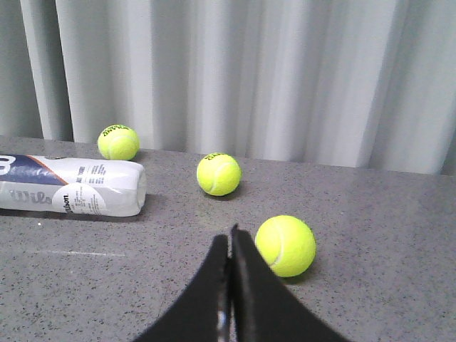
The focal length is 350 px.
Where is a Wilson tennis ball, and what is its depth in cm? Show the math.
Location: (286, 244)
Edge pixels: (268, 218), (305, 269)
Apparent size = sqrt((305 - 268)^2 + (269 - 218)^2) = 63 px
Real size: about 6.6 cm
Distance = focal length * real size / apparent size = 350 * 6.6 / 63 = 36.7 cm
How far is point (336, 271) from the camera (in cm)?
41.1
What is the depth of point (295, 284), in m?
0.39
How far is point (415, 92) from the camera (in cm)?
64.2
